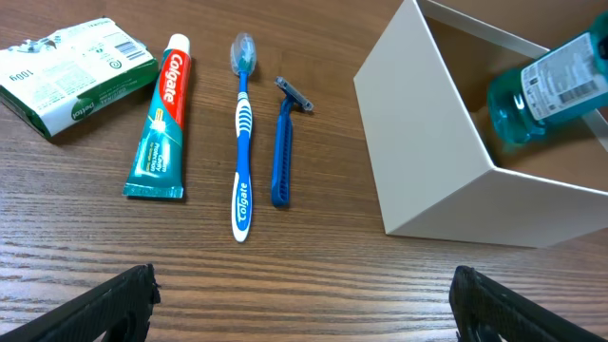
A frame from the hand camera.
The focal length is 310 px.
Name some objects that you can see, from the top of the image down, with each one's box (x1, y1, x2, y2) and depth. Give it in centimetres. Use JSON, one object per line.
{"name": "white box", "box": [354, 0, 608, 247], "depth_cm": 20.8}
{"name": "teal bottle", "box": [487, 12, 608, 143], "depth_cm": 27.1}
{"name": "green soap box", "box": [0, 18, 159, 139], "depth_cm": 18.1}
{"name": "blue toothbrush", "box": [231, 32, 256, 242], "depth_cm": 26.8}
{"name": "toothpaste tube", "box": [123, 34, 191, 199], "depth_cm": 19.3}
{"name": "blue razor", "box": [271, 76, 314, 207], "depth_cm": 22.9}

